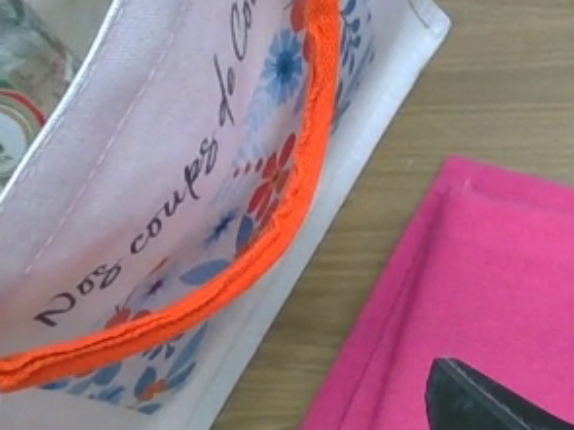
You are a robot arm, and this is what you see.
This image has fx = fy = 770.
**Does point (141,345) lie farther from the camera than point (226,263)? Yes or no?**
no

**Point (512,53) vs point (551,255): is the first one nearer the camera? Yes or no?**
no

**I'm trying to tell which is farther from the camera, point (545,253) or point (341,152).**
point (341,152)

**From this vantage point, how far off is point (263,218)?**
14.2 in

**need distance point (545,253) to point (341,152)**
5.2 in

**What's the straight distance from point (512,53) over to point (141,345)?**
11.8 in

